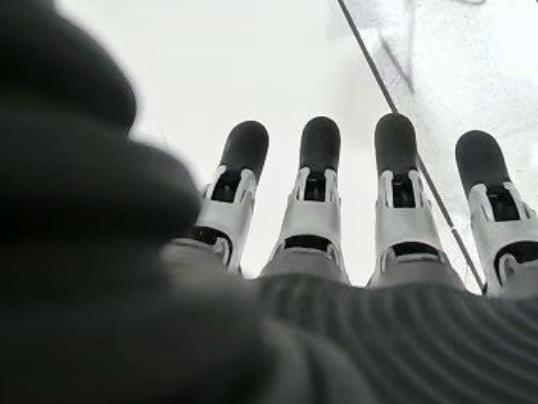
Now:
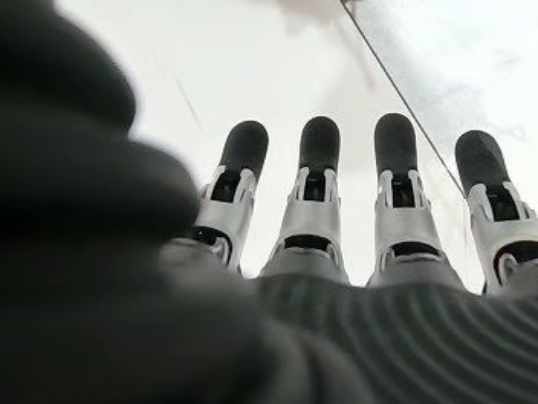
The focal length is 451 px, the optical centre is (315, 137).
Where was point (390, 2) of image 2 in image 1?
[411, 51]
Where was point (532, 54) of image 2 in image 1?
out of view
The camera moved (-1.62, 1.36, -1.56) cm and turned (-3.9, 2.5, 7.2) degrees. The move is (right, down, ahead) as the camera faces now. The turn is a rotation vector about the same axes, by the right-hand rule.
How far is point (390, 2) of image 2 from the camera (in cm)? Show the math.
Match in image 1: (411, 51)
Lens distortion: small
With the camera's turn undone = (411, 51) rotated by (3.9, -2.5, -7.2) degrees = (379, 9)
Disparity in x = 379 - 390 = -11 px
Pixels from centre = 379 - 315 = 64 px
Depth = (focal length * move right - pixels from centre * move ahead) / disparity = (451 * (-1.62) - 64 * (-1.56)) / (-11) = (-730.62 - (-99.84)) / (-11) = -630.78 / (-11) = 57.3 cm
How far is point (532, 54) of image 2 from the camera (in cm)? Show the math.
Match in image 1: out of view, so can't triangulate
Estimated depth ≈ 54.9 cm
